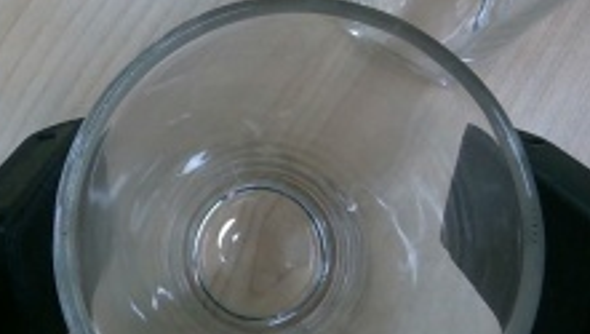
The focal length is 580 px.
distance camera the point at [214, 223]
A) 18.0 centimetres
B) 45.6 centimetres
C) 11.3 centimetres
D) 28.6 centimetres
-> A
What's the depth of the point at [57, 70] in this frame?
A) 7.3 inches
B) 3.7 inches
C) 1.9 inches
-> A
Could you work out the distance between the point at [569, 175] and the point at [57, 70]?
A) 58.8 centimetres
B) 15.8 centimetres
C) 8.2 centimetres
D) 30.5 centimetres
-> B
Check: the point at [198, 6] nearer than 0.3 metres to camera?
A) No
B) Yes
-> B
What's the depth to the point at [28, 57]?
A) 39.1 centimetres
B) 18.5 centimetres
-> B
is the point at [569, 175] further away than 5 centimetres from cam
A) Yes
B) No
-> A
